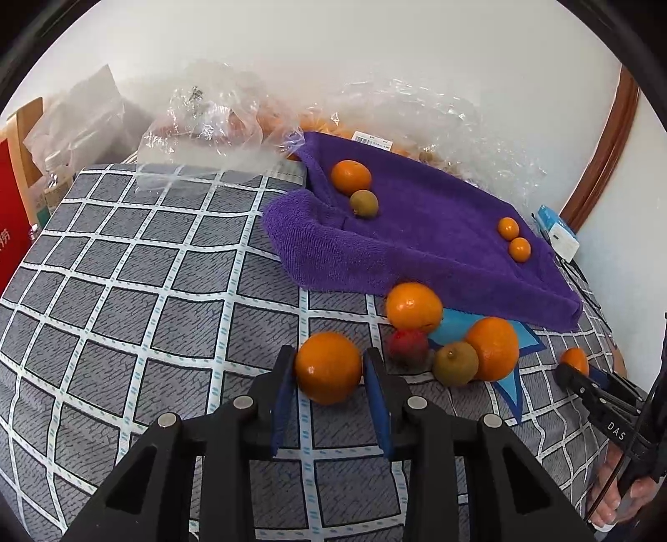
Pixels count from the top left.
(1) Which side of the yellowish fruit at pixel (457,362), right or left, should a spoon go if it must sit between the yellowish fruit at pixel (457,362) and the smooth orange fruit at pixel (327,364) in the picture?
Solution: left
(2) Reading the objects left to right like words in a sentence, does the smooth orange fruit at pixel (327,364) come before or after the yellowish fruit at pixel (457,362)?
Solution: before
